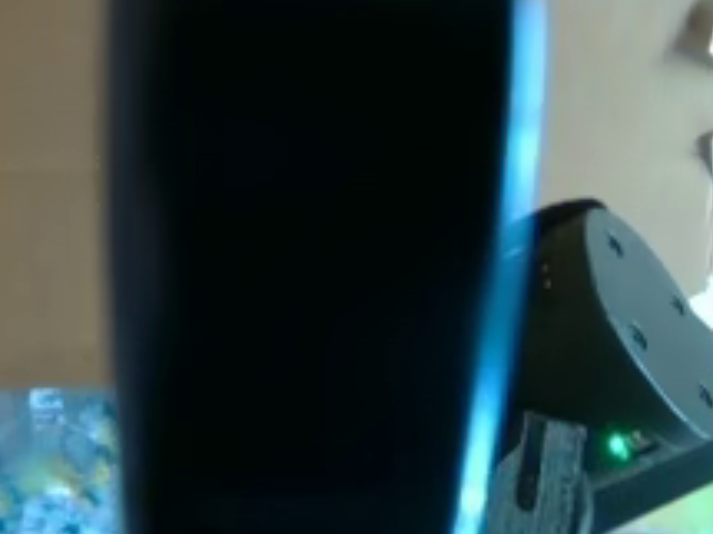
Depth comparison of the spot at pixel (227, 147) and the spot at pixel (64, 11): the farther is the spot at pixel (64, 11).
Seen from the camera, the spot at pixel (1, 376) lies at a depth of 99.6 cm.
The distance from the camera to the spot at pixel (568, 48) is 94.5 cm.
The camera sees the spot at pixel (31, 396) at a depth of 102.0 cm.
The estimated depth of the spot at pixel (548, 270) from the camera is 24.4 cm.
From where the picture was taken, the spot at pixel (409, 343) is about 4.3 cm away.
